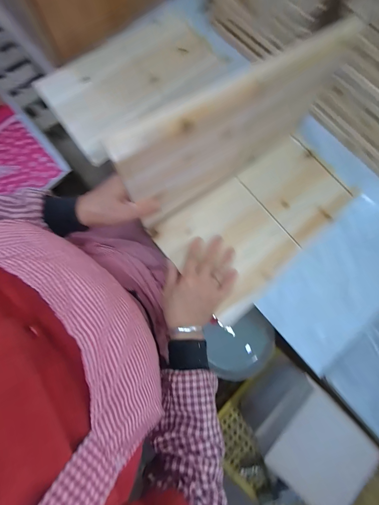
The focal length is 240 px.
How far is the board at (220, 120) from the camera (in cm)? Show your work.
Endpoints: (110, 157), (364, 25)
Actual span ≈ 42.8 cm
Apparent span = √((364 - 110)² + (157 - 25)²) = 286 px
Distance from the camera = focal length · actual span / apparent span = 240 · 42.8 / 286 = 35.9 cm
